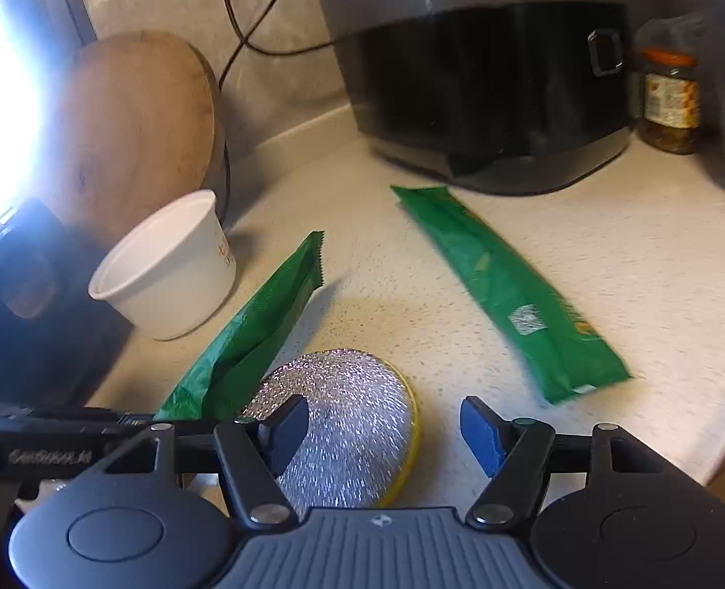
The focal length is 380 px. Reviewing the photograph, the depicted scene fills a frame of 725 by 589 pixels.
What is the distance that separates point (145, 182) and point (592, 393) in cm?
44.8

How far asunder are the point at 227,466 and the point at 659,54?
1.536 ft

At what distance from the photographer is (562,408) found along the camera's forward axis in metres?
0.15

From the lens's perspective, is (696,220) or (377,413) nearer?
(377,413)

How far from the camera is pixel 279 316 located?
0.21m

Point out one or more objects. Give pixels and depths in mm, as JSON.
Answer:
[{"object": "worktop", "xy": [658, 275], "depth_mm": 189}]

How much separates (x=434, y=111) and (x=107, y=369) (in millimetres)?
390

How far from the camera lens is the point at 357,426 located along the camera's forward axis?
0.511ft

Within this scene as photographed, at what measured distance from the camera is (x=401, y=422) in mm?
159

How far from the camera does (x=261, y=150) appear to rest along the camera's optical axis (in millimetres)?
516

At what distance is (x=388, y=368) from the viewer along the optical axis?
6.74 inches

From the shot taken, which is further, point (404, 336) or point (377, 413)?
point (404, 336)

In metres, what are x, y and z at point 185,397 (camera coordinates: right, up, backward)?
(-0.093, -0.052, -0.179)

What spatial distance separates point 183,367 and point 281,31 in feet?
1.53

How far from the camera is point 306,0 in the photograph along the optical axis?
0.43 metres

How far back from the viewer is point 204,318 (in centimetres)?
31.1

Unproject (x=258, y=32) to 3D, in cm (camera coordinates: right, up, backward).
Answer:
(-15.1, 37.0, -43.0)

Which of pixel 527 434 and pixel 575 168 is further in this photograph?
pixel 575 168
